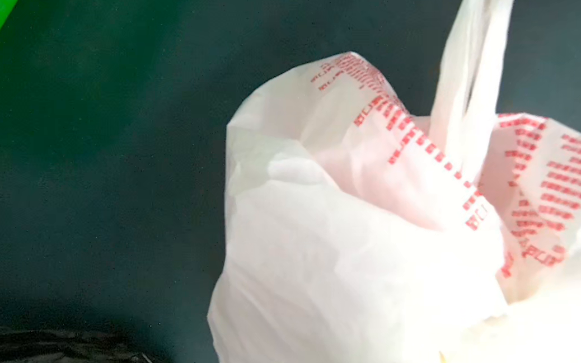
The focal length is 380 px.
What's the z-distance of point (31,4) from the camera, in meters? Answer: Point (31,4) sits about 0.251 m away.
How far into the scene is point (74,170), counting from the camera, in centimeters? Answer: Roughly 24.2 cm.
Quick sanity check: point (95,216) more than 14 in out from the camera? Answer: No
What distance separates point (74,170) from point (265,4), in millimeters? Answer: 149 mm or so.
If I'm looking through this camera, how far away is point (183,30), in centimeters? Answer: The camera is 24.9 cm from point (183,30).
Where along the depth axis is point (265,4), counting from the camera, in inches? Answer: Maybe 9.9 in.
